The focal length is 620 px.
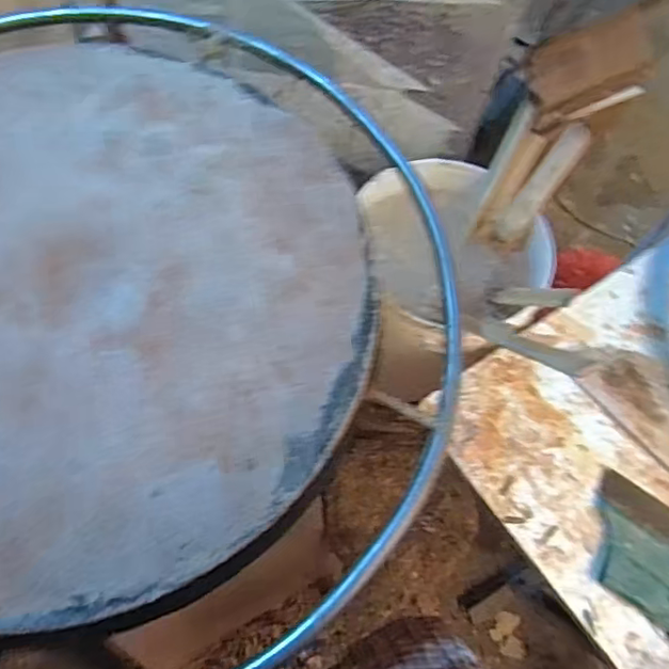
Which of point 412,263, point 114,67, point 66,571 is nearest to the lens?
point 66,571

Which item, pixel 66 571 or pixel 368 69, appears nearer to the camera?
pixel 66 571

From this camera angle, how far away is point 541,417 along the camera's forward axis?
0.801 meters

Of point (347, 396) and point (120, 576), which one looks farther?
point (347, 396)

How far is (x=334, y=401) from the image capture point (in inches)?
22.44

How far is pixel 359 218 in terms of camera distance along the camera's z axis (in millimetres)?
662

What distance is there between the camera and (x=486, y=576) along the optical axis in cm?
133.2

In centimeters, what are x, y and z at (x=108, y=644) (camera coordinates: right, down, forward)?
(-42.7, 57.8, 112.2)

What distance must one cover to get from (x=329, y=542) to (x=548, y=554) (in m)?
0.493

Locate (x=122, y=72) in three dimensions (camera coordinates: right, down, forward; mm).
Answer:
(-258, -316, 711)

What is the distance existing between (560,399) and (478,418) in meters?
0.112

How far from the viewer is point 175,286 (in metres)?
0.599

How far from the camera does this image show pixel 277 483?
1.737ft

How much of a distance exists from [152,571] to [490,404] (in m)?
0.459

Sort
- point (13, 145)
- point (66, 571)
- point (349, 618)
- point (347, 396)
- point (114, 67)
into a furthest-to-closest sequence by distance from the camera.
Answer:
point (349, 618), point (114, 67), point (13, 145), point (347, 396), point (66, 571)

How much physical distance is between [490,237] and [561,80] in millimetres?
574

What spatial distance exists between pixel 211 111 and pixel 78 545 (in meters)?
0.482

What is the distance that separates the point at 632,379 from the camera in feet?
2.701

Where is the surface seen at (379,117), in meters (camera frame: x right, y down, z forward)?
(0.068, -0.363, 1.041)

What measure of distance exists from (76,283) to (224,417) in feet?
0.658

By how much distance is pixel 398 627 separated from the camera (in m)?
0.872

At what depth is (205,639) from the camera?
124.2 cm

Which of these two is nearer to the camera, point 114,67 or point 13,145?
point 13,145
